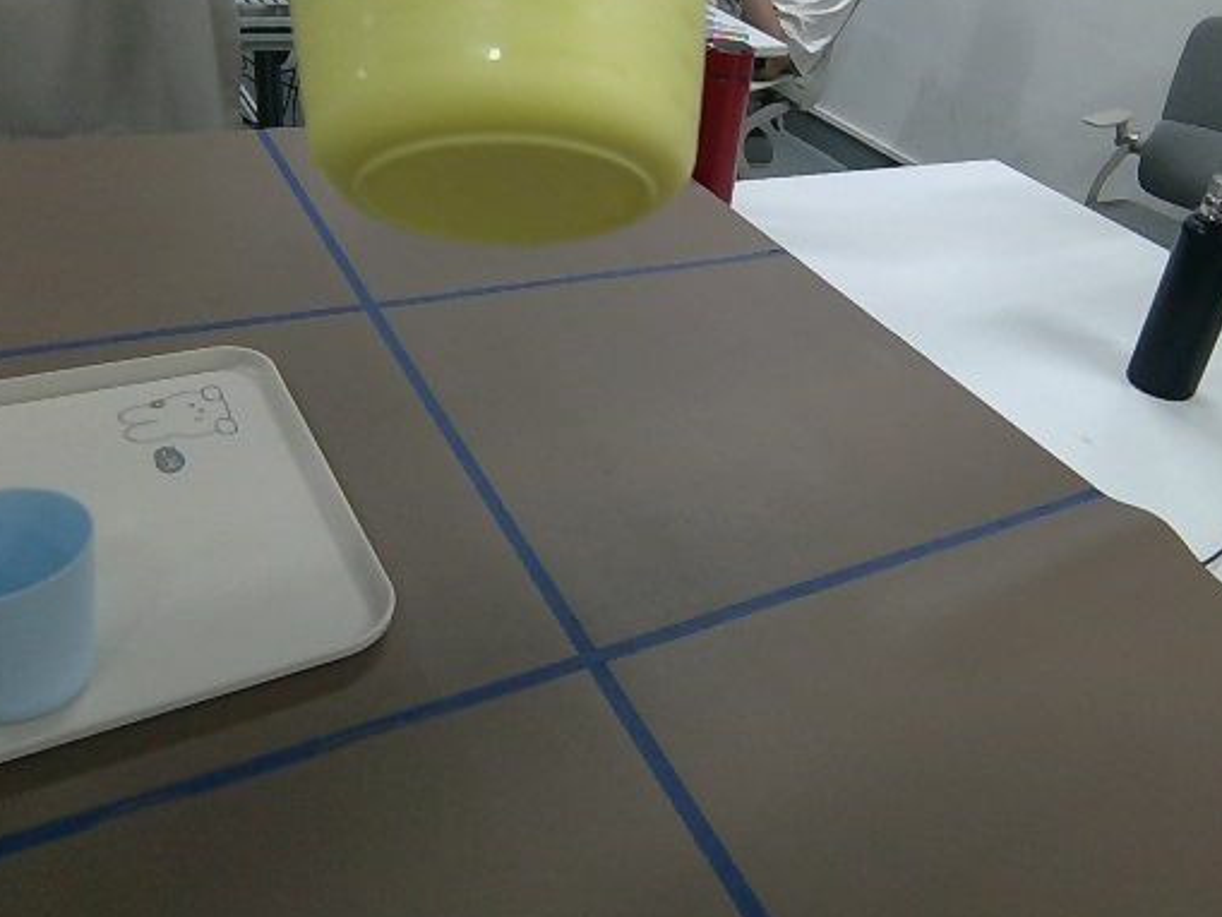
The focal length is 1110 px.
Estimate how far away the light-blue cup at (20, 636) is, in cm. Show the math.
Real size ~ 10.3 cm
Opposite edges: (20, 488), (20, 718)
Size in pixels = 718 - 488 = 230 px
Depth = focal length * real size / size in pixels = 1110 * 10.3 / 230 = 49.7 cm
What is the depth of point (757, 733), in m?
0.56
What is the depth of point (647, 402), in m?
0.81
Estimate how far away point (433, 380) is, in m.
0.79
